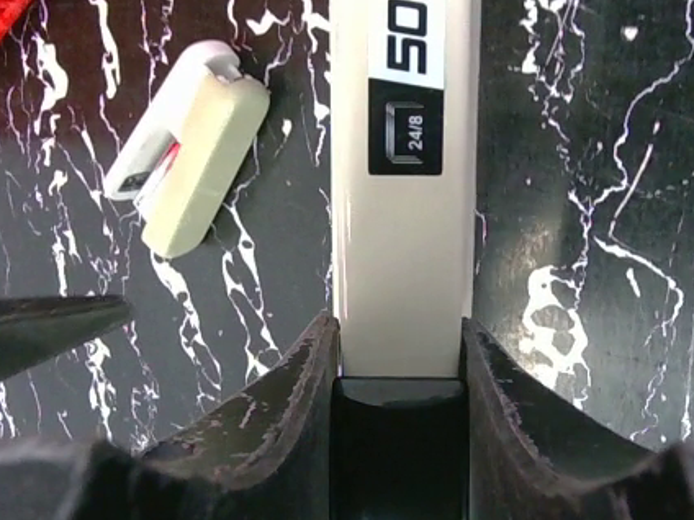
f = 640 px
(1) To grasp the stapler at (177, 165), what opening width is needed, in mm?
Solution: 51 millimetres
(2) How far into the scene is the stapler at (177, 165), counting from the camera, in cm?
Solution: 29.8 centimetres
